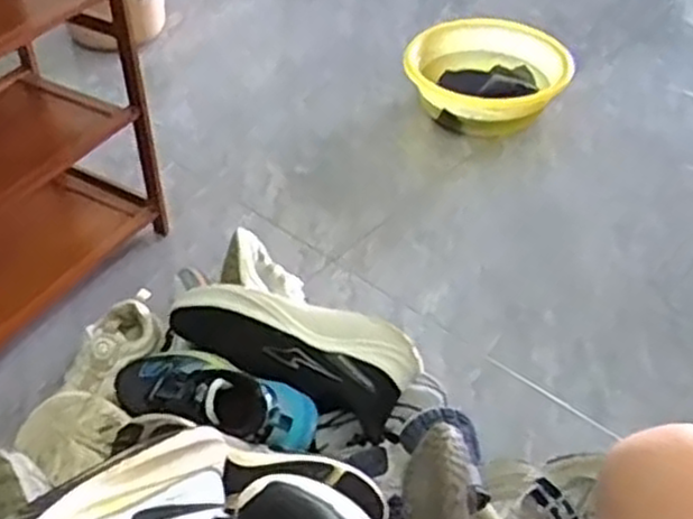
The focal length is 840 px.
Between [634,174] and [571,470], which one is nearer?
[571,470]

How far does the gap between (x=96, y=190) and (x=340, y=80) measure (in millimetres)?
511

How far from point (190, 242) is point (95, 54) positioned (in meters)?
0.56

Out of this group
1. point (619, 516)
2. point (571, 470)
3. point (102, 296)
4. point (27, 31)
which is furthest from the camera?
point (102, 296)

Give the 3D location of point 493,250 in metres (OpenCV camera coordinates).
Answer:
(0.218, -0.014, 1.239)

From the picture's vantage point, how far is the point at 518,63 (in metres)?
1.53

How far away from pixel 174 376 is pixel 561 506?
425 millimetres

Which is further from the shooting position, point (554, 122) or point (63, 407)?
point (554, 122)

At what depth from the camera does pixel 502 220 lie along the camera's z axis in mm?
1277

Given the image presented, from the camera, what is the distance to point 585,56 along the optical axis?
1.66 m

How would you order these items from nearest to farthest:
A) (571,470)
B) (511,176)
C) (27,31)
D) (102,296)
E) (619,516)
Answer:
(619,516) → (571,470) → (27,31) → (102,296) → (511,176)

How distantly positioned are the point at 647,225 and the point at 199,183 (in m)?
0.71

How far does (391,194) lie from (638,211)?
1.263 ft

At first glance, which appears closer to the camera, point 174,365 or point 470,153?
point 174,365

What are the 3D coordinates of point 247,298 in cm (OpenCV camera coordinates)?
(-10.8, 4.2, 90.6)

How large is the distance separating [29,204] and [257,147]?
38.9 centimetres

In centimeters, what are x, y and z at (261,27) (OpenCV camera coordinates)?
(-16.1, -44.1, 158.2)

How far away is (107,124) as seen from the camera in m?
1.14

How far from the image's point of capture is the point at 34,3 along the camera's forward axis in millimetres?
1052

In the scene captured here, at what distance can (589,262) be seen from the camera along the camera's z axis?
1.22 meters

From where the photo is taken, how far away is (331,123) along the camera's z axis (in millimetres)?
1520

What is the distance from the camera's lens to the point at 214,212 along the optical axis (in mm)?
1295

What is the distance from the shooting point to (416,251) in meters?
1.24
